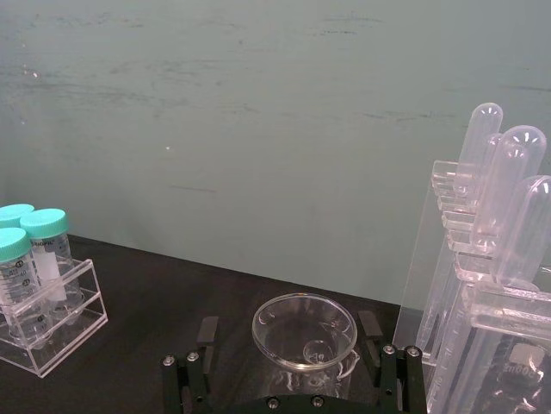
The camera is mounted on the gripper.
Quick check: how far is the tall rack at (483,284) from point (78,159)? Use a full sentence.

In the real scene, the tall rack at (483,284) and point (78,159) are separated by 35.5 inches, point to point.

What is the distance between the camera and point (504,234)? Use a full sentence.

The camera's distance to point (504,234) comes out to 4.8 inches.

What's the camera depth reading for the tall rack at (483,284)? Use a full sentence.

The tall rack at (483,284) appears at a camera distance of 4.8 inches.

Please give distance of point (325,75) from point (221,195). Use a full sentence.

The vector from point (325,75) to point (221,195) has a length of 13.0 inches.

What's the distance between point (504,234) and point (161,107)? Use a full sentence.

distance from point (504,234) to point (161,107) is roughly 27.0 inches

